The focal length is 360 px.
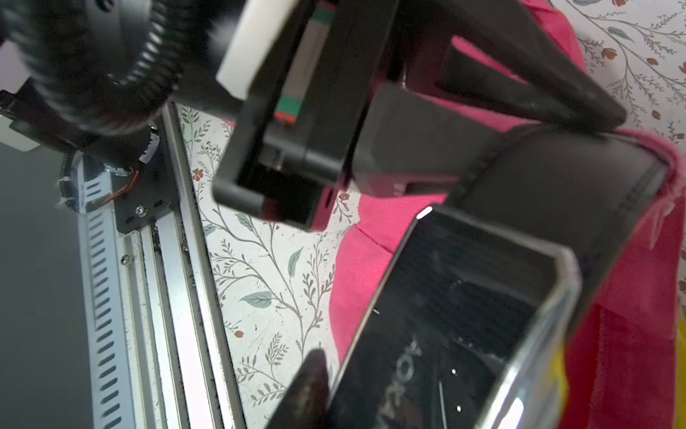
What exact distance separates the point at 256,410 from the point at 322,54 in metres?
0.332

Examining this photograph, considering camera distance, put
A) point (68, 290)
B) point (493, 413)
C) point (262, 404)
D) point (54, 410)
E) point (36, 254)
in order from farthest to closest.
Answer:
point (36, 254) → point (68, 290) → point (54, 410) → point (262, 404) → point (493, 413)

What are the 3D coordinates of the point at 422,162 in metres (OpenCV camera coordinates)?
(0.020, -0.012, 0.087)

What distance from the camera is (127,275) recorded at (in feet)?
1.429

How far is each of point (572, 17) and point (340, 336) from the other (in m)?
0.410

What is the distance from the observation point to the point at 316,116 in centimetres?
9.0

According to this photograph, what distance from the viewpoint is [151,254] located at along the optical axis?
43.6 cm

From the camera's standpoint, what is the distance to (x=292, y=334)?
0.361 meters

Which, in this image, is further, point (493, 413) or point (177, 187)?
point (177, 187)

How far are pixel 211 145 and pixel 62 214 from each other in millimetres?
194

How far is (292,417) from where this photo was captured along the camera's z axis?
0.247ft

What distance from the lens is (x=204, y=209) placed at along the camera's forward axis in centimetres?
43.4

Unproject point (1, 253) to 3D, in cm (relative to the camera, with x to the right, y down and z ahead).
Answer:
(-39.8, 3.7, 49.7)

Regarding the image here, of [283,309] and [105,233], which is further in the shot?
[105,233]

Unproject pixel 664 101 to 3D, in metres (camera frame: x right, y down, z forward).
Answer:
(0.322, -0.105, 0.310)

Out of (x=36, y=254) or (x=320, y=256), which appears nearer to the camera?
(x=320, y=256)

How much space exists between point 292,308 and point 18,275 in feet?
1.112

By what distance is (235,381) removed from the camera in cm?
36.9

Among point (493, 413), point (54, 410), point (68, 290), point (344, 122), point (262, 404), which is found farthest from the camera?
point (68, 290)

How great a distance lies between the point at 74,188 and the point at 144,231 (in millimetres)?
126

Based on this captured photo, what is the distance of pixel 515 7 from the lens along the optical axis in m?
0.087

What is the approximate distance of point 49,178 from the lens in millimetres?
517
